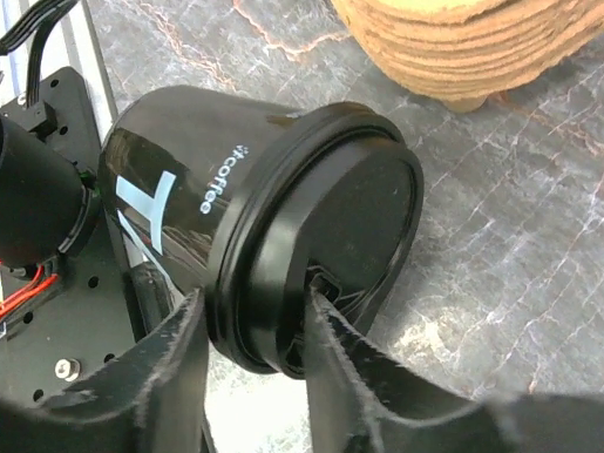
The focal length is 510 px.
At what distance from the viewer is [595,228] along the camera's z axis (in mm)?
187

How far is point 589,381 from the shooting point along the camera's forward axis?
169mm

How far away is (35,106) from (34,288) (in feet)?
0.38

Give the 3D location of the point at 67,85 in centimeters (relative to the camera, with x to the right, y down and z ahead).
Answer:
(-14.1, -8.5, 29.6)

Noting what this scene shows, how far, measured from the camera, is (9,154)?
0.665 ft

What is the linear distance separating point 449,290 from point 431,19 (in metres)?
0.10

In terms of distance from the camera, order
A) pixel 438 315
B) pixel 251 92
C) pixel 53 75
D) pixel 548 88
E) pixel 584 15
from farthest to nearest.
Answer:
pixel 53 75 → pixel 251 92 → pixel 548 88 → pixel 438 315 → pixel 584 15

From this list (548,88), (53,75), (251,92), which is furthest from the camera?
(53,75)

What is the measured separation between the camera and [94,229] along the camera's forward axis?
245 mm

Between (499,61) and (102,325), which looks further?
(102,325)

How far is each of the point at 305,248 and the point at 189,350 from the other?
0.147ft

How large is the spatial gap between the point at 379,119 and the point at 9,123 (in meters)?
0.16

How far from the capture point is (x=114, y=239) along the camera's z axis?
0.24 meters

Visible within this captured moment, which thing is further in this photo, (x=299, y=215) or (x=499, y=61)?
(x=499, y=61)

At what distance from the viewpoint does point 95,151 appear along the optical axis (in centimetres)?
26.9

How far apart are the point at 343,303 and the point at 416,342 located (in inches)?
1.77

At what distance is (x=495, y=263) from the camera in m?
0.19

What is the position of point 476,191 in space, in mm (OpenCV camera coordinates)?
(68, -13, 205)

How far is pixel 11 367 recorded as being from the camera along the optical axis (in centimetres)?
22.9

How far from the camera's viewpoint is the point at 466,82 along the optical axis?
167mm

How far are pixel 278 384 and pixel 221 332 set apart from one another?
0.233ft

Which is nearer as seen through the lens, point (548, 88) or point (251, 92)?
point (548, 88)

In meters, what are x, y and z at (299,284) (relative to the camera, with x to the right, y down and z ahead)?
(-0.001, 0.015, 0.133)
